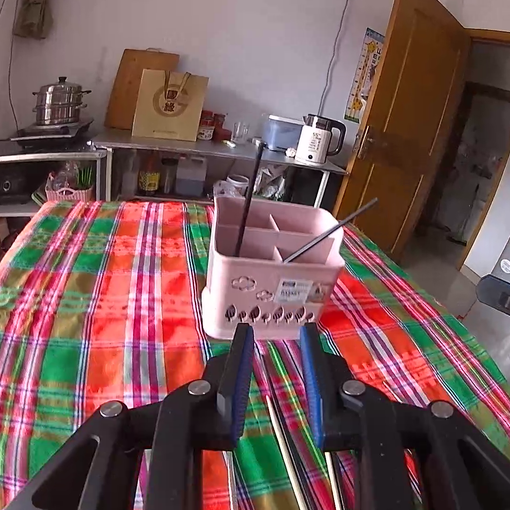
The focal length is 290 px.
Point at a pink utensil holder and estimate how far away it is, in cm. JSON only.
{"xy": [265, 293], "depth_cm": 31.3}
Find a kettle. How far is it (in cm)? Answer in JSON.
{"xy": [312, 150], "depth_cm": 128.4}
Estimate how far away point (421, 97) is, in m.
1.353
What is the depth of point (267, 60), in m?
1.367
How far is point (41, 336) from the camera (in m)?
0.234
